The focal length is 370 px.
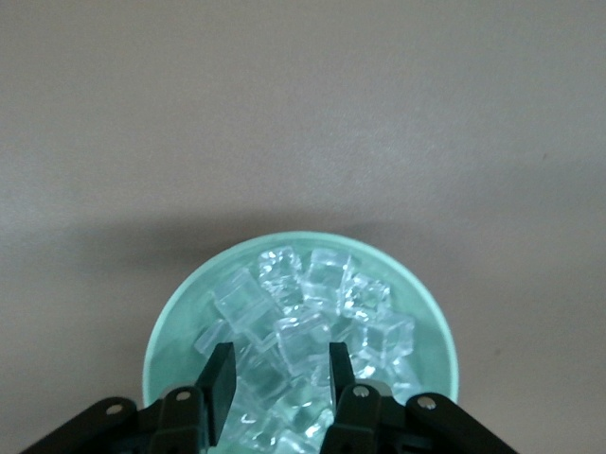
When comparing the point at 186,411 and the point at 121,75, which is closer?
the point at 186,411

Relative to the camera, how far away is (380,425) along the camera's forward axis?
0.337 feet

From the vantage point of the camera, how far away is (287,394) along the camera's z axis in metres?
0.179

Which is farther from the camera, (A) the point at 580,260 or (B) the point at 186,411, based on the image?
(A) the point at 580,260

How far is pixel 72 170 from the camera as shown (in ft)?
0.635

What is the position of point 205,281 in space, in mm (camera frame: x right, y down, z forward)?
(-44, 23, 162)

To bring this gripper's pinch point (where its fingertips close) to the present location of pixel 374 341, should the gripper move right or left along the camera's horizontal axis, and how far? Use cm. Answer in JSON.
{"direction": "right", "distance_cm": 4.4}

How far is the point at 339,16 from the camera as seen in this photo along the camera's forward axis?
0.191 meters

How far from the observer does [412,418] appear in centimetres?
10.5

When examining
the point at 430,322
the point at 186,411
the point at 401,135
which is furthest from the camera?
the point at 401,135

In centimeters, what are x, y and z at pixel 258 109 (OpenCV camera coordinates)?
(-2.5, -6.3, 19.4)

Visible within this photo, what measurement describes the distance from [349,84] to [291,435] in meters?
0.182

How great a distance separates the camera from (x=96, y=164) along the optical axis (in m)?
0.194

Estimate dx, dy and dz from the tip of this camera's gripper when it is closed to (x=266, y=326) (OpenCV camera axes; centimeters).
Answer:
(-0.8, -1.2, 1.5)

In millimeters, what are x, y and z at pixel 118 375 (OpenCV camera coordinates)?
(-104, 83, 204)

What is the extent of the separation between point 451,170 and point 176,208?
150 millimetres

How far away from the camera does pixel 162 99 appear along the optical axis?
19.2cm

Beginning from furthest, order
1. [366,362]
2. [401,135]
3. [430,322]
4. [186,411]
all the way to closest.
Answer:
1. [401,135]
2. [366,362]
3. [430,322]
4. [186,411]

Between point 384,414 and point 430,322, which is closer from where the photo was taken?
point 384,414

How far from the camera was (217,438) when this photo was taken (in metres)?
0.126

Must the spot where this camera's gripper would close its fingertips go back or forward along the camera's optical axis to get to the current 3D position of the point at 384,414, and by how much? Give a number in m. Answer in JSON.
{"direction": "back", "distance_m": 0.054}

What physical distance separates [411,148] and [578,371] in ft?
0.533

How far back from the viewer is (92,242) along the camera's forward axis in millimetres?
197

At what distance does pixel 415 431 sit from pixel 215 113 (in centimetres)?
16.9

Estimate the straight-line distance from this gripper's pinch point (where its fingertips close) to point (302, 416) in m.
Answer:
0.038

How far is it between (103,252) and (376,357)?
0.153 metres

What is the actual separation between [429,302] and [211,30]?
0.171 m
